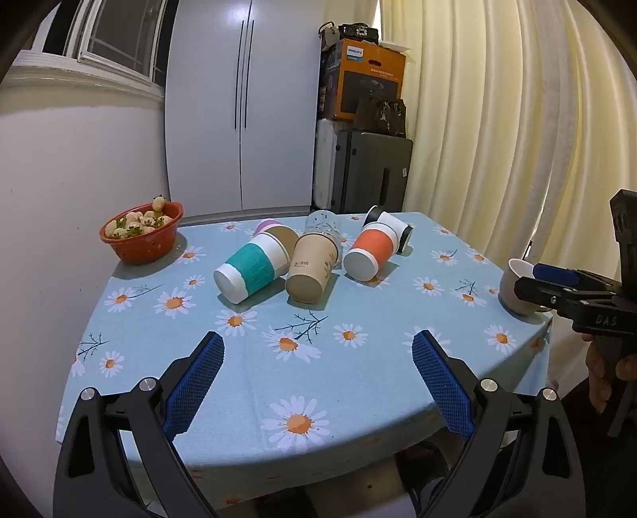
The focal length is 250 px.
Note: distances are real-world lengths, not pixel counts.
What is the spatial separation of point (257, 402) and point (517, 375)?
1.624 feet

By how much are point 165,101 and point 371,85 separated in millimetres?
1264

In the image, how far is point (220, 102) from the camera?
1.183 metres

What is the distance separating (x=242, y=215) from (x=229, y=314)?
1.464 metres

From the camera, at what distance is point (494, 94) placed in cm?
62.9

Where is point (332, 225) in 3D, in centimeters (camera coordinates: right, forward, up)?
(2.0, 40.5, 6.8)

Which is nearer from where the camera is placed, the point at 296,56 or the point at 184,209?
the point at 296,56

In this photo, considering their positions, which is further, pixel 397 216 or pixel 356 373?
pixel 397 216

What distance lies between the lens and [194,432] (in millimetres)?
165

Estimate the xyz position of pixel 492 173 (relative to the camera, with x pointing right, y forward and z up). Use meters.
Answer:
(0.732, 0.800, 0.396)

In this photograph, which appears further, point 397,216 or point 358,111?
point 358,111

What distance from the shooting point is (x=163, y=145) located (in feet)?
4.077

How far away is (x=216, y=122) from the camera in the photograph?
49.08 inches

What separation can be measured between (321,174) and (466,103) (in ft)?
3.413

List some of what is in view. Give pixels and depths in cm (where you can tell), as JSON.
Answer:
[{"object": "pink cup", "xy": [264, 224]}, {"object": "clear glass", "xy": [323, 224]}, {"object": "teal-banded cup", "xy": [252, 268], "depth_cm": 30.8}, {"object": "brown paper cup", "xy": [311, 267], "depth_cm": 31.5}, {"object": "black-and-white cup", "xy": [397, 224]}, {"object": "grey mug", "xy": [509, 287], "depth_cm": 32.3}]

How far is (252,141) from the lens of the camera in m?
1.397

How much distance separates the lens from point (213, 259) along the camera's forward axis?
16.15 inches

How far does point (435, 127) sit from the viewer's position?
1.030 metres
